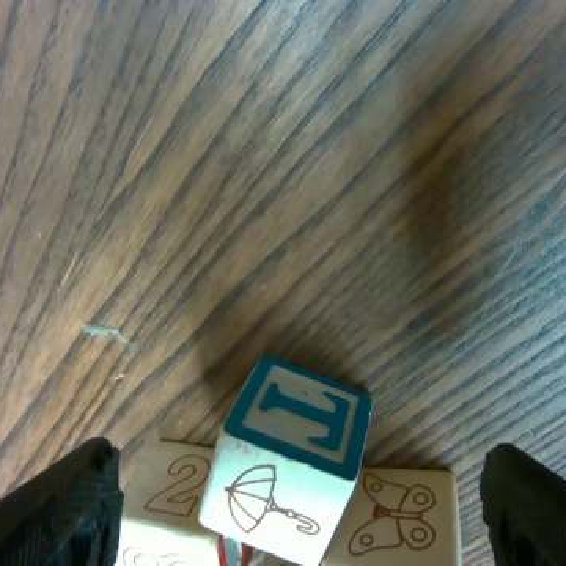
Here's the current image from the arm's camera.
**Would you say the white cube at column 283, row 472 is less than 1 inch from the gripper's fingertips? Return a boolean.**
true

